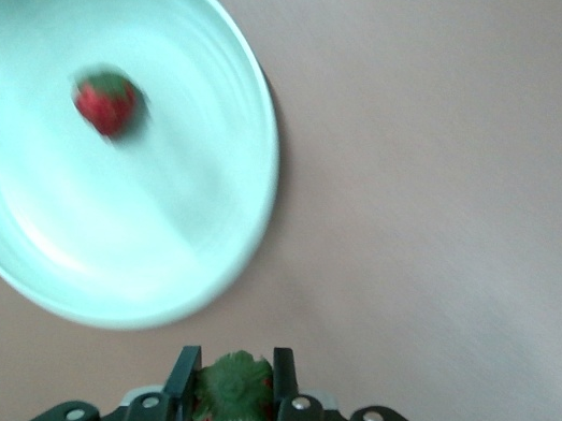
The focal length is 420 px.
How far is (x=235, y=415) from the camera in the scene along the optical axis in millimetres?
126

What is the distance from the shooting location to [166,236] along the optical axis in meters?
0.242

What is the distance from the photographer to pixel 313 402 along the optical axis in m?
0.117

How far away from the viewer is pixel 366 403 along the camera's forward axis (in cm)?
24.9

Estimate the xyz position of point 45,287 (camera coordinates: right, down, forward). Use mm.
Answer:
(-143, 47, 244)

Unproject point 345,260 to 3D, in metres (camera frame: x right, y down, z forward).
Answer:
(0.036, 0.028, 0.237)

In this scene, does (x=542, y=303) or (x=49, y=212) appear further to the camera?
(x=49, y=212)

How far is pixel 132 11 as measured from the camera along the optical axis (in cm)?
22.4

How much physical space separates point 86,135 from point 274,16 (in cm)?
12.6

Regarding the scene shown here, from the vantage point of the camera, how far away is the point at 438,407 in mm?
244

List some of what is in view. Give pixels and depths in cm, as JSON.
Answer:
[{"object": "shallow mint-green plate", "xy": [131, 237], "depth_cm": 24.5}]

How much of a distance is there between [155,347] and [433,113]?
21.5 cm

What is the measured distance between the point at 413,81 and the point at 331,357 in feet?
0.528

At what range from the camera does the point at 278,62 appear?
8.86 inches

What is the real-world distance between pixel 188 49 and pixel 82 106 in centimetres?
6.4

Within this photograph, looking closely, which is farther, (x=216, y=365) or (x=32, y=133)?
(x=32, y=133)

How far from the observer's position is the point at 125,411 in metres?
0.118

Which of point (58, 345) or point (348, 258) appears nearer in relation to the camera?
point (348, 258)
